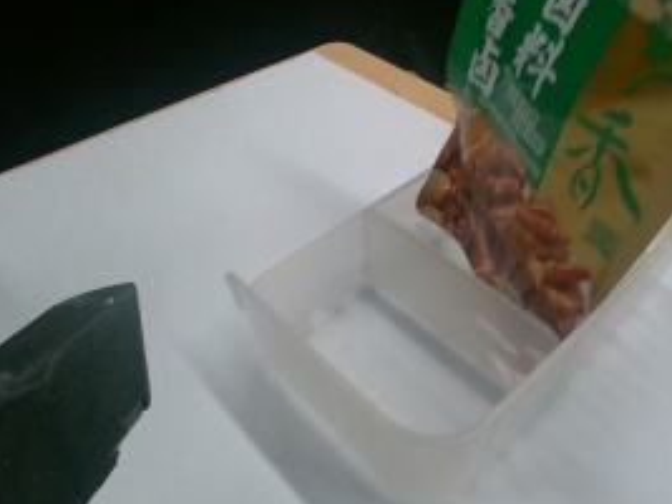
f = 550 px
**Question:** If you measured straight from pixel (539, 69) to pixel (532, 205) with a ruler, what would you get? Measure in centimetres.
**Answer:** Approximately 5.8 centimetres.

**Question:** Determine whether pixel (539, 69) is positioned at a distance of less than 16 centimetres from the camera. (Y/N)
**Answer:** N

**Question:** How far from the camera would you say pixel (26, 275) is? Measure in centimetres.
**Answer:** I'd estimate 37.9 centimetres.

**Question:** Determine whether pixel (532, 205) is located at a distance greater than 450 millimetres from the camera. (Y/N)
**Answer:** N

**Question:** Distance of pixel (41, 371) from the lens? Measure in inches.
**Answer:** Approximately 2.5 inches.

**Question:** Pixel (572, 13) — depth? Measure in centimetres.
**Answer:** 20.4 centimetres.

